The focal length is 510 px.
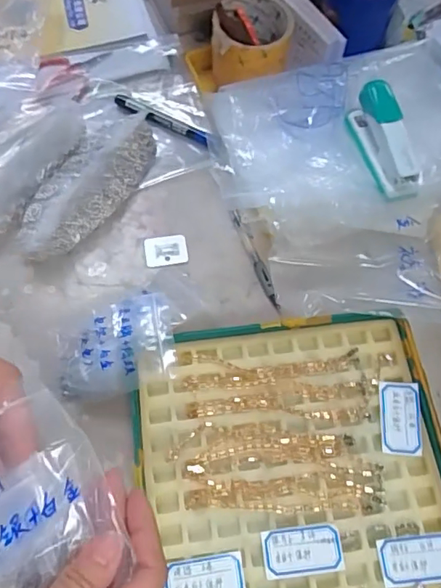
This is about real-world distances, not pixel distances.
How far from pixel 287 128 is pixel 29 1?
0.409 meters

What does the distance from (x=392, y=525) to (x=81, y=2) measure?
2.456 ft

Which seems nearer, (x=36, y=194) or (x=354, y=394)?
(x=354, y=394)

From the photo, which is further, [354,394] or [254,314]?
[254,314]

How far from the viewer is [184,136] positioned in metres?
0.624

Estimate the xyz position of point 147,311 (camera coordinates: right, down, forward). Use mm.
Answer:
(-70, 16, 489)

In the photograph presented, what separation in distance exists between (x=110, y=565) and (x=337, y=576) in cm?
26.5

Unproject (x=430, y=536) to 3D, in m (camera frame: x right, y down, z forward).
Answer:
(0.177, 0.205, 0.434)

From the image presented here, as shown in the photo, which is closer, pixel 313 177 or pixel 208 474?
pixel 208 474

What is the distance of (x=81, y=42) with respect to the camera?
68.2cm

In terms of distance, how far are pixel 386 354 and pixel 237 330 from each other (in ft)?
0.483

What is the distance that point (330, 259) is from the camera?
54.7cm

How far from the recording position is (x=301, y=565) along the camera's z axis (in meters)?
0.423

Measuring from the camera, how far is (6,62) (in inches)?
24.32

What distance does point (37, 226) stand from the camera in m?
0.537

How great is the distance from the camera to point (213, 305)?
547 millimetres

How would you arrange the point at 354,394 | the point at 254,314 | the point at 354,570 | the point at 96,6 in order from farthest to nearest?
1. the point at 96,6
2. the point at 254,314
3. the point at 354,394
4. the point at 354,570

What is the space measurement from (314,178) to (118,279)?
0.748ft

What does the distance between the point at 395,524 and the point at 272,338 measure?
0.636 ft

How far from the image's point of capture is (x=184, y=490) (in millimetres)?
446

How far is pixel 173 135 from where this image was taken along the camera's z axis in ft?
2.045

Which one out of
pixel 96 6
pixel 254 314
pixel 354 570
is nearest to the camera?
pixel 354 570

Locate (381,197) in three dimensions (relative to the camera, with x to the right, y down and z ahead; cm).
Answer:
(16.4, -9.8, 52.5)
